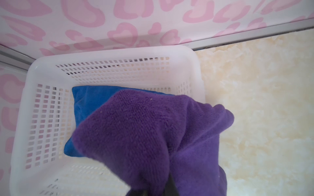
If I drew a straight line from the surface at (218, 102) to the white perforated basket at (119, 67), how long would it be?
Around 24.7 cm.
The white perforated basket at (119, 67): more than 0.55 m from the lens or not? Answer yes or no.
No.
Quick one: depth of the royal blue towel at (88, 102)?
Around 28.0 cm.
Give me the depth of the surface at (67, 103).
Around 28.9 cm.
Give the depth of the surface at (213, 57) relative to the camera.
Around 28.8 cm.
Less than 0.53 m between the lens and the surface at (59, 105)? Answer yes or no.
Yes.
